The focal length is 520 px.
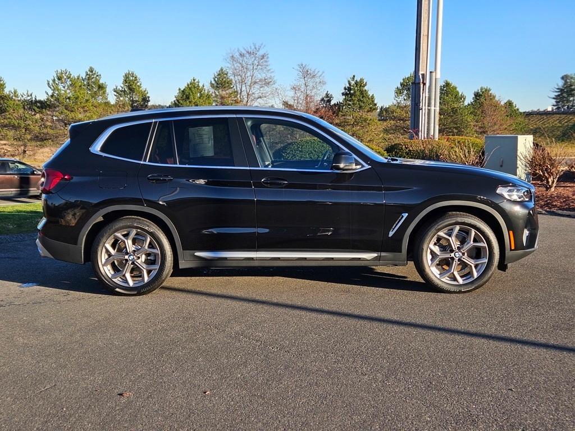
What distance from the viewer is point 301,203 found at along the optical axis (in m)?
5.20

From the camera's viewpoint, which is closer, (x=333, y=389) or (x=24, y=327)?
(x=333, y=389)

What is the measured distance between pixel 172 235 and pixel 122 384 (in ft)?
7.17

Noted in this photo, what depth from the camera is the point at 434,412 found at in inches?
118

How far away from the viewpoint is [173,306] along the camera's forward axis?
5039 mm

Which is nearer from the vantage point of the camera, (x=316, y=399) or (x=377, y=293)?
(x=316, y=399)

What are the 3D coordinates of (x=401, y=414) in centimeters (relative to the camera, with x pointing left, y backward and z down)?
(-65, -299, 114)

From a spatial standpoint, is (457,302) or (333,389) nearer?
(333,389)

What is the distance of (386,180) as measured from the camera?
5211mm

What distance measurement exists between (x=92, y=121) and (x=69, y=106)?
125 feet

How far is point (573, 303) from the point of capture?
4898mm

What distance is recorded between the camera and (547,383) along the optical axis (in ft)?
10.9

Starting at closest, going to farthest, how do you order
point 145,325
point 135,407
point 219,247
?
point 135,407 → point 145,325 → point 219,247

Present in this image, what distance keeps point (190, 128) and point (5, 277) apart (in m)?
2.94

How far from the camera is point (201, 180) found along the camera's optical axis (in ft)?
17.3

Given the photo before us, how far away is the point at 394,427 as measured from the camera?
2.86 metres

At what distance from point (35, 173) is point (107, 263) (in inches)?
570

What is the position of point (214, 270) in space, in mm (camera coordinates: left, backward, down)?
(904, -6465, 675)

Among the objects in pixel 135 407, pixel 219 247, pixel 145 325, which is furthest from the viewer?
pixel 219 247

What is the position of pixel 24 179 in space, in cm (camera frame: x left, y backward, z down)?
(884, -1764, -122)

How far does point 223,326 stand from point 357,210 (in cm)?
177

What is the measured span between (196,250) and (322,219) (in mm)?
1320

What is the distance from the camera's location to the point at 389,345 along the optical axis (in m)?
3.99
